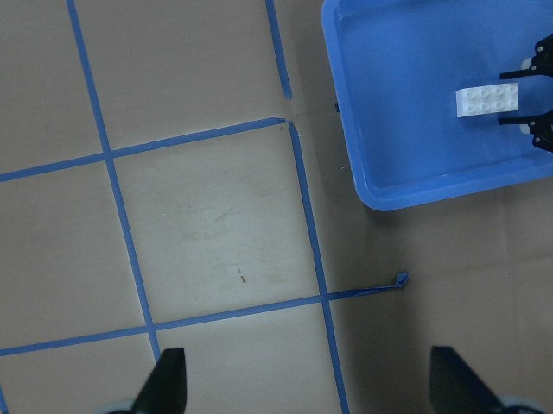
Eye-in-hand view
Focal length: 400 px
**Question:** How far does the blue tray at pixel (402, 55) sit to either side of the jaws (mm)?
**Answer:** Right by 134 mm

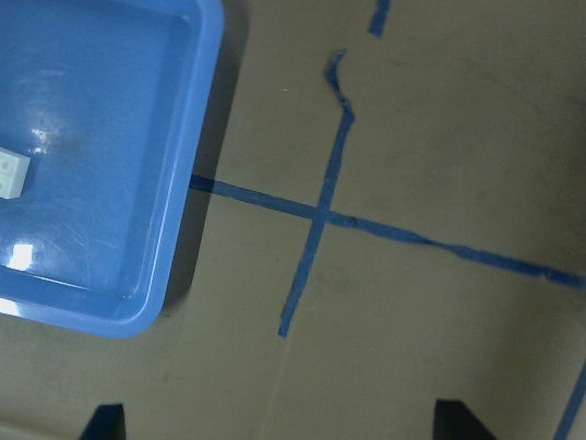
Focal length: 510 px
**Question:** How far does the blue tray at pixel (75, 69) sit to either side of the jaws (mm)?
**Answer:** Left by 133 mm

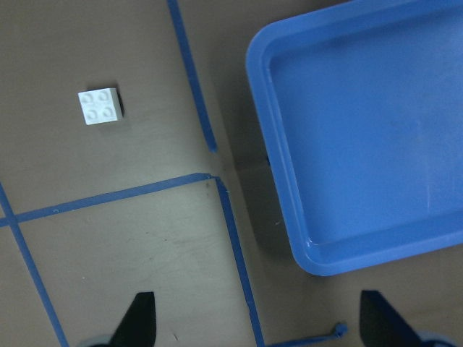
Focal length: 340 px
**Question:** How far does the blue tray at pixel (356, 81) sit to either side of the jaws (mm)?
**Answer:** Right by 114 mm

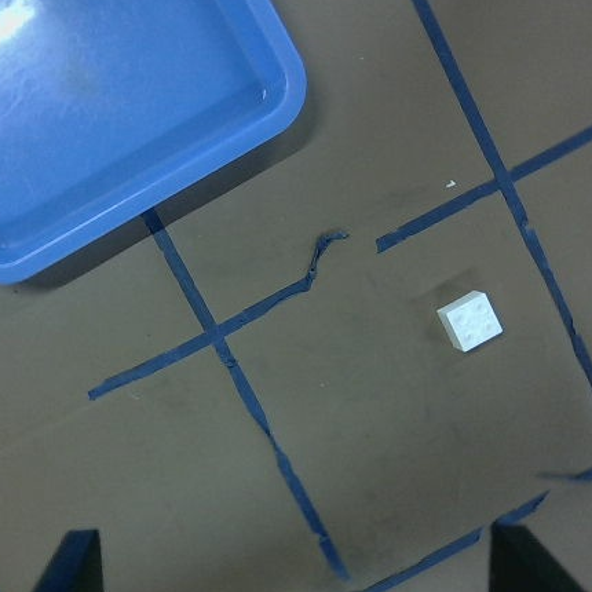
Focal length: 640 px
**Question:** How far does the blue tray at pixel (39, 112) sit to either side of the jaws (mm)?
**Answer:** Left by 154 mm

